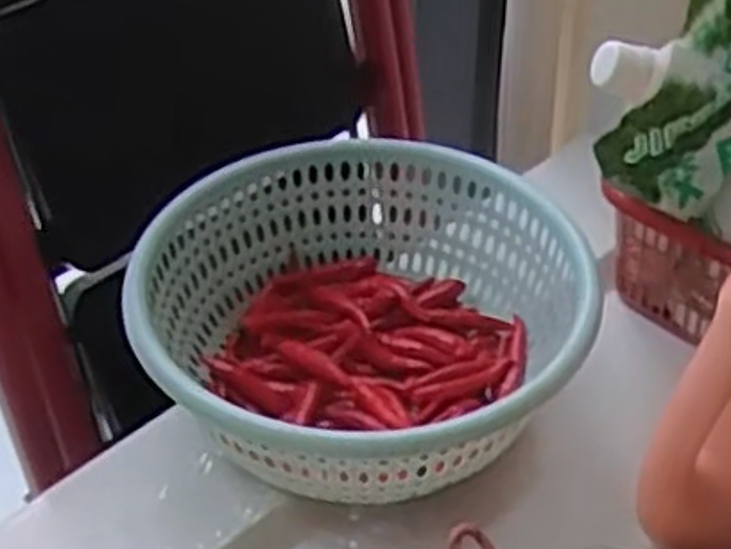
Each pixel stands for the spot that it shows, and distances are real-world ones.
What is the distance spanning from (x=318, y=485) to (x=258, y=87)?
1.413 feet

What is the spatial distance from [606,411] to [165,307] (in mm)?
270

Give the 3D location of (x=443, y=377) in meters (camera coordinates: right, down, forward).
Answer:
(0.042, 0.055, 0.601)

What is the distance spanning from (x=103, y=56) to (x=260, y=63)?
0.495ft

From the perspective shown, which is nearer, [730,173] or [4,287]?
[730,173]

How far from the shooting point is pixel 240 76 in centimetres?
85.7

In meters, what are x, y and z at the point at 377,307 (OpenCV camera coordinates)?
(0.006, 0.019, 0.628)

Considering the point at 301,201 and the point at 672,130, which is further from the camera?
the point at 301,201

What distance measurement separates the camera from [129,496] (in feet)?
1.952

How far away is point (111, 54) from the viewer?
757mm

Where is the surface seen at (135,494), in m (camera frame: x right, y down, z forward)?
(-0.123, 0.118, 0.597)

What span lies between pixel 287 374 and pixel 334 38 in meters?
0.362

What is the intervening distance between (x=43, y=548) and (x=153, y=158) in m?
0.325

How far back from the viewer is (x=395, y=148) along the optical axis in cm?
65.0

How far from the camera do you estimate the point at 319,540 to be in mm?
564

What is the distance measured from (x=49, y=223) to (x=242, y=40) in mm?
214

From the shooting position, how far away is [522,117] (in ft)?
2.794

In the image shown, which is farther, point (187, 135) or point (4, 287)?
point (187, 135)

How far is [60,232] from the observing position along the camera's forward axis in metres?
0.748

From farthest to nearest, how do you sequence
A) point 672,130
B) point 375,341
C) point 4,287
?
point 4,287 > point 375,341 > point 672,130

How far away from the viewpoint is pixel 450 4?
109.5 centimetres

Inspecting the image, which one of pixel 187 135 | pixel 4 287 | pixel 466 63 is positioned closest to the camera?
pixel 4 287

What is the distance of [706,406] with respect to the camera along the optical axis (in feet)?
1.509
